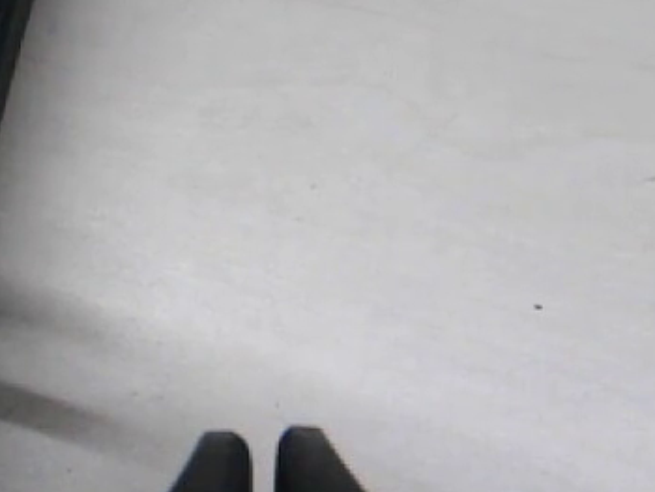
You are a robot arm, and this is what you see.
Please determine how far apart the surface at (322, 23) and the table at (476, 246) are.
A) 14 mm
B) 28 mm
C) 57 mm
C)
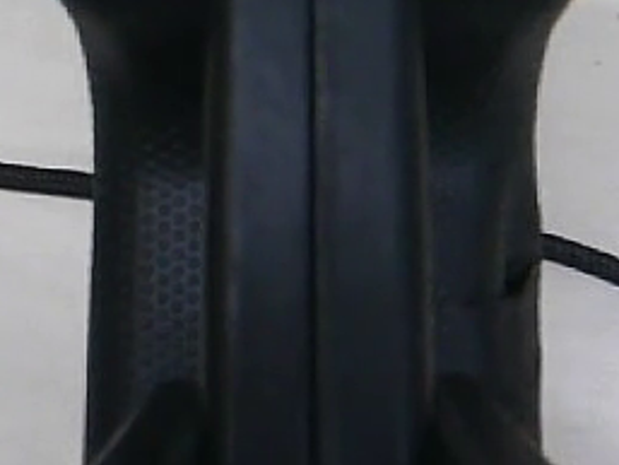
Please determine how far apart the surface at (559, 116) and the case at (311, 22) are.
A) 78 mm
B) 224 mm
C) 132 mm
B)
